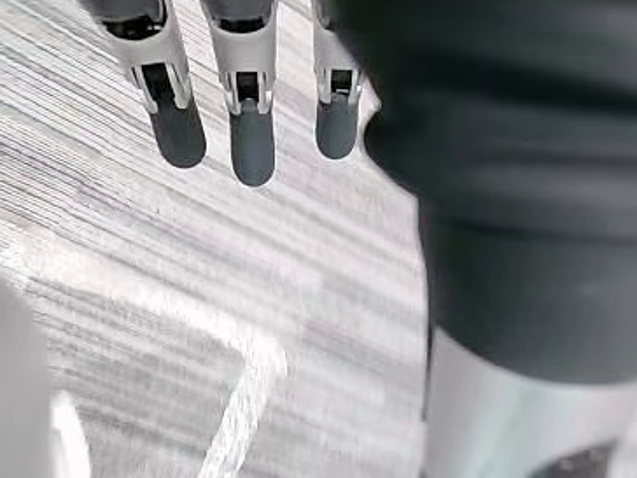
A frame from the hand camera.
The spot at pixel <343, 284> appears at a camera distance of 0.599m.
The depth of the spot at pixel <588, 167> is 0.048m.
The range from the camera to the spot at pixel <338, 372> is 0.585m.
